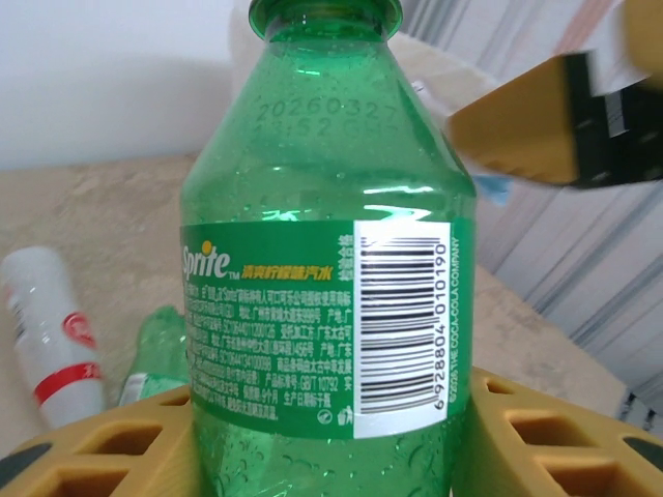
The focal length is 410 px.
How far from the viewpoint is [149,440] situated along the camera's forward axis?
0.069 metres

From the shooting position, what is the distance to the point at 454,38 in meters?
0.731

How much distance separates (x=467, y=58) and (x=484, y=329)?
48.0 cm

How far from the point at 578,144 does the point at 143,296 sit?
1.376ft

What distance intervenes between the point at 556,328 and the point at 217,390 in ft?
2.576

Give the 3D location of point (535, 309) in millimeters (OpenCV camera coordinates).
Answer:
(379, 115, 733)

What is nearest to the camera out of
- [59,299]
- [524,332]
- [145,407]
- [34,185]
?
[145,407]

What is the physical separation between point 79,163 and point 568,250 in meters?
0.785

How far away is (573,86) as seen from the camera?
0.181 metres

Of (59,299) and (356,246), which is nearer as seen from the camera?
(356,246)

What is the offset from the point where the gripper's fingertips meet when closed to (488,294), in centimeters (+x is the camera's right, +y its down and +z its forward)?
(26.2, 4.5, 56.4)

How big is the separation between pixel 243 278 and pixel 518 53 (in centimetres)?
76.0

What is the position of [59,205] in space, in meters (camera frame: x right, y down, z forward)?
(-0.334, -0.050, 0.499)

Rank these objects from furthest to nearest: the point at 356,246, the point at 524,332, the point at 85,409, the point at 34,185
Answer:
the point at 524,332 > the point at 34,185 > the point at 85,409 > the point at 356,246

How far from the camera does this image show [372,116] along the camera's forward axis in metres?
0.063

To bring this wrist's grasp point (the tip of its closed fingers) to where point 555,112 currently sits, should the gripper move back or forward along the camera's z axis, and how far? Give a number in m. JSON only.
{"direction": "forward", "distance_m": 0.087}

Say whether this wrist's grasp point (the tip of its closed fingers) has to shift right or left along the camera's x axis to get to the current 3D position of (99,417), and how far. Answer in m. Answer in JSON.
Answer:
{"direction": "left", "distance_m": 0.041}

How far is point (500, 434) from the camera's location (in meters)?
0.063

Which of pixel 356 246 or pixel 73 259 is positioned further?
pixel 73 259

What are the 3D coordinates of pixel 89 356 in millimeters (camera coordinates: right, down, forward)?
(-195, 91, 327)

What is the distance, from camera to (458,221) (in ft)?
0.207

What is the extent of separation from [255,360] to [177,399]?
0.106ft

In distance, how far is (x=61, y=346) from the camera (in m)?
0.318

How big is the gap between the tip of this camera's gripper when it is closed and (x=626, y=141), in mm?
173

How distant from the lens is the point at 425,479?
62mm

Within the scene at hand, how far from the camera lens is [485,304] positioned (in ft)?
2.080

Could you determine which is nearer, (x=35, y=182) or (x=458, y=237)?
(x=458, y=237)
